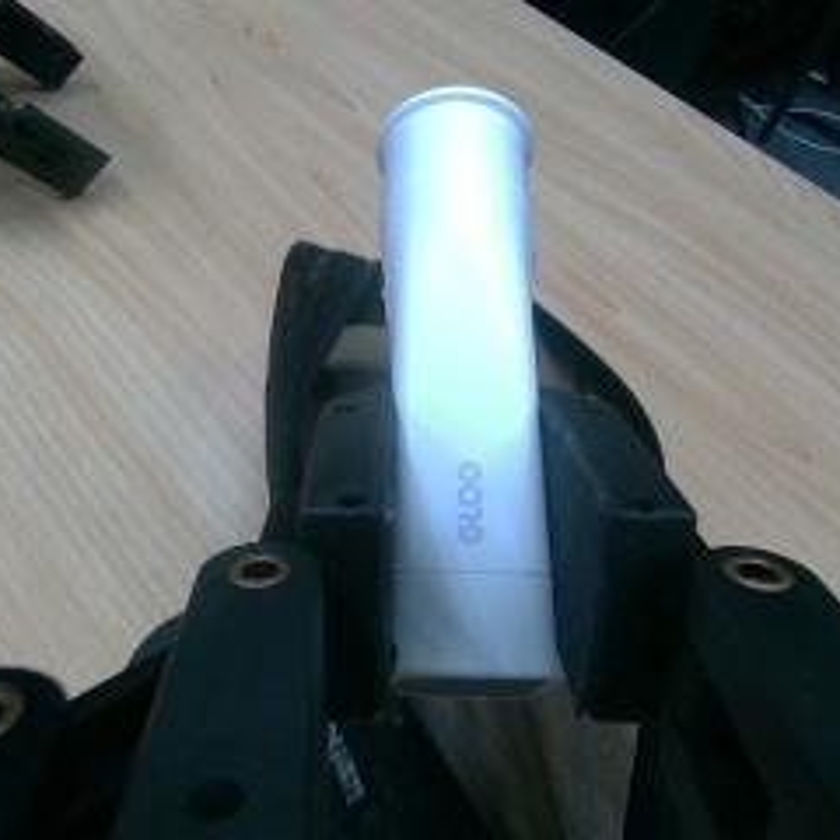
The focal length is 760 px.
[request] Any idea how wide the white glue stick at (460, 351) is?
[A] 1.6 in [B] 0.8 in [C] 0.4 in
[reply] B
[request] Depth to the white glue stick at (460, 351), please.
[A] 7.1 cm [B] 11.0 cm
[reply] B
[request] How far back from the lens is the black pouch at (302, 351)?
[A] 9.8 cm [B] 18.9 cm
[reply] B
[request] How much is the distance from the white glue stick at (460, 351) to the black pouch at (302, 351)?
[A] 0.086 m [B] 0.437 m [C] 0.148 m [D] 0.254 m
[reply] A
